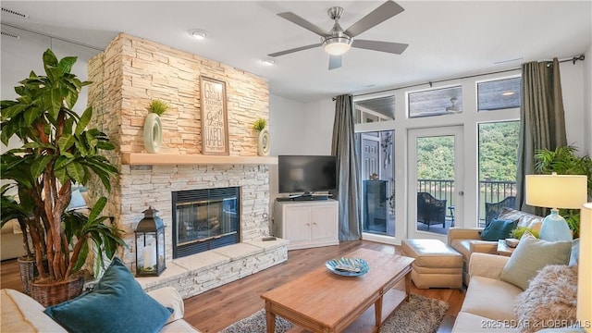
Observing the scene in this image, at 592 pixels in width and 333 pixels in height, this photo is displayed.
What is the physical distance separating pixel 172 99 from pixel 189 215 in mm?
1375

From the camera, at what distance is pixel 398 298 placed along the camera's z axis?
2.72m

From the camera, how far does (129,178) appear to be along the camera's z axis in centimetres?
285

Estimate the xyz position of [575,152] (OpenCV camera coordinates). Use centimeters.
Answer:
(341, -17, 345)

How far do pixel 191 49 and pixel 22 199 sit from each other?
213cm

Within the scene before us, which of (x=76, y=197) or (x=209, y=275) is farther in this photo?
(x=76, y=197)

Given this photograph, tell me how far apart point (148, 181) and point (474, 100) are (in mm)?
4546

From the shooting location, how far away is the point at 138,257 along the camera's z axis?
2787mm

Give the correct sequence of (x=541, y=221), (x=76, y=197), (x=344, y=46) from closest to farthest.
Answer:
(x=344, y=46) → (x=541, y=221) → (x=76, y=197)

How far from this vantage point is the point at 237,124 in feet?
12.7

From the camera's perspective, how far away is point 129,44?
112 inches

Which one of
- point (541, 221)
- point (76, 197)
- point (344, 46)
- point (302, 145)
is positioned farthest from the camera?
point (302, 145)

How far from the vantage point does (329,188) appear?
5152 mm

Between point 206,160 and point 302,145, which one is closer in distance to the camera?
point 206,160

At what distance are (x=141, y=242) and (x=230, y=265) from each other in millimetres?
1008

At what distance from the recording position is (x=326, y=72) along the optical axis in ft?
13.4

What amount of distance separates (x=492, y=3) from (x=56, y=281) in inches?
155

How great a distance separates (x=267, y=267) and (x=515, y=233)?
2.82m

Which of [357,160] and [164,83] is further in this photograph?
[357,160]

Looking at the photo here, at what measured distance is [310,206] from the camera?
4789 mm

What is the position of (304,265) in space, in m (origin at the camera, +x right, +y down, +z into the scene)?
(0.12, 1.36, 3.88)

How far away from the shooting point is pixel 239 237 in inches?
155

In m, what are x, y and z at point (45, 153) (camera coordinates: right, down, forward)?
(-1.83, -0.10, 2.08)
